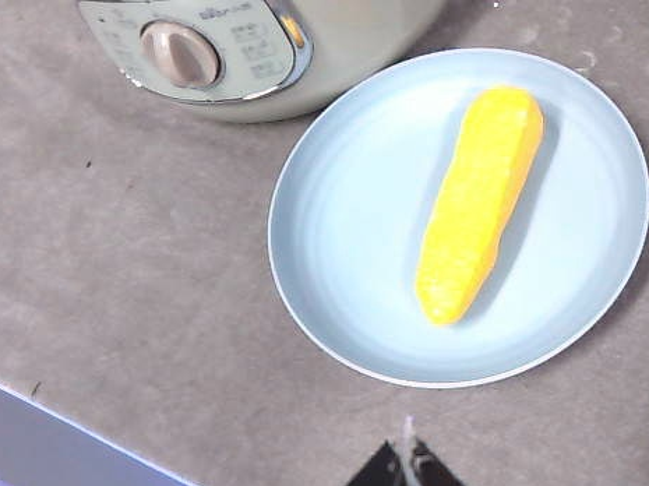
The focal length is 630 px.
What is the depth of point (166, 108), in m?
0.433
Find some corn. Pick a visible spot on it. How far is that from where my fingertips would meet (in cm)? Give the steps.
Where the fingertips would meet: pixel (404, 454), depth ≈ 13.4 cm
Corn: pixel (479, 201), depth ≈ 31.1 cm
Ahead = object depth - fingertip depth = 31.1 - 13.4 = 17.7 cm
Right of the fingertips ≈ 3.7 cm
Down from the fingertips ≈ -9.1 cm
Total distance = √(ahead² + right² + down²) = √(17.7² + 3.7² + (-9.1)²) = 20.2 cm
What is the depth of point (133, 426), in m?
0.349
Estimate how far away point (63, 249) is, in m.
0.406
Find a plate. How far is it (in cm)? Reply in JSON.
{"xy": [338, 210], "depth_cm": 36.7}
